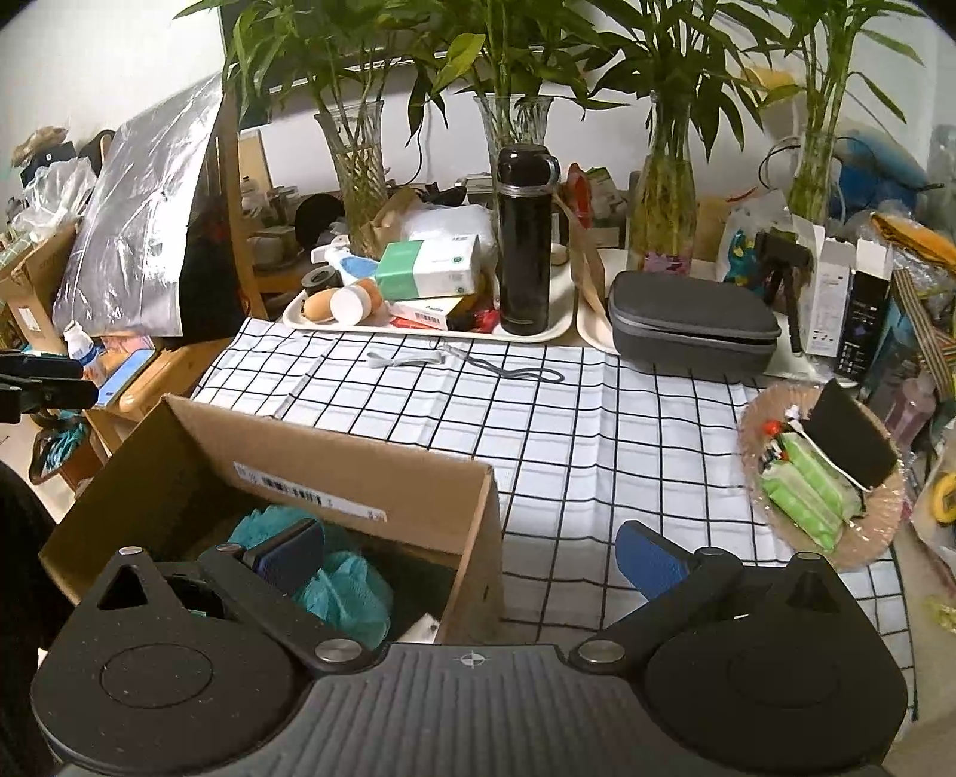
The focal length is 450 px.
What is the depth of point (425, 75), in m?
0.53
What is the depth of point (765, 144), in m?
0.76
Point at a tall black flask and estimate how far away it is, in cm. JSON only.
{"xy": [529, 174], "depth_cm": 42.4}
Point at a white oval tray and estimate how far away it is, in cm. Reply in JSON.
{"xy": [562, 287], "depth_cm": 63.8}
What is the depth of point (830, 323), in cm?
44.0
